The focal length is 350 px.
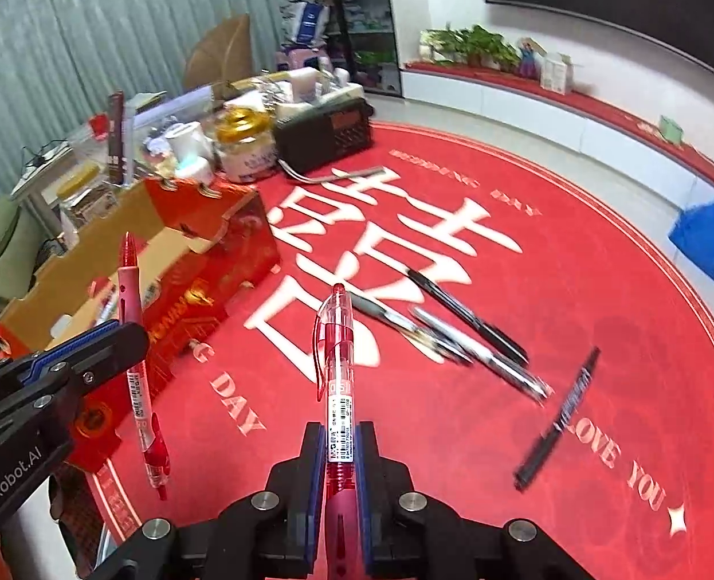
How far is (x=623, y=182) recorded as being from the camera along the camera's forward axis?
1.21 metres

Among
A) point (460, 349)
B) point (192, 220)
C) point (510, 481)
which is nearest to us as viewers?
point (510, 481)

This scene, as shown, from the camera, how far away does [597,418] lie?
0.696 ft

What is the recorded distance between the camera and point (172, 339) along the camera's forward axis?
27.3cm

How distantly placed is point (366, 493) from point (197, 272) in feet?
0.83

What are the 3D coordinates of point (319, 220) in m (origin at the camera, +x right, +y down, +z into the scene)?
(-0.044, -0.084, 0.421)

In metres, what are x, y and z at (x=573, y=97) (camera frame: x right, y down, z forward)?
(1.030, -0.968, 1.282)

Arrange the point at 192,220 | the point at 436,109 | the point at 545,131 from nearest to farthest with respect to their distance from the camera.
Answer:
1. the point at 192,220
2. the point at 545,131
3. the point at 436,109

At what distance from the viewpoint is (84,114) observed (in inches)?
59.45

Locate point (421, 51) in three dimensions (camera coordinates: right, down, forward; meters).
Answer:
(0.398, -1.463, 1.766)

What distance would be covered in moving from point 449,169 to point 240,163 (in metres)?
0.31

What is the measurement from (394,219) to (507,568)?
0.38 meters

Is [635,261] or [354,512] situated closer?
[354,512]

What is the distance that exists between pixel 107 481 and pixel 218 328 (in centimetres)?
18.2

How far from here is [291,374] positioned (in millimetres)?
275

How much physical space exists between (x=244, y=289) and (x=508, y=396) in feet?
0.85

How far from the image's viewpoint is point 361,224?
15.98 inches

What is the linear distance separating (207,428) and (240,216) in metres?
0.18

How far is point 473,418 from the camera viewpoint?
0.757 feet

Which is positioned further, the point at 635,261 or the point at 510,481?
the point at 635,261

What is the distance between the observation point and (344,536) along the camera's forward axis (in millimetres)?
88

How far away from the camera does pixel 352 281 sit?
13.39 inches

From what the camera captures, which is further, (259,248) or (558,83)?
(558,83)
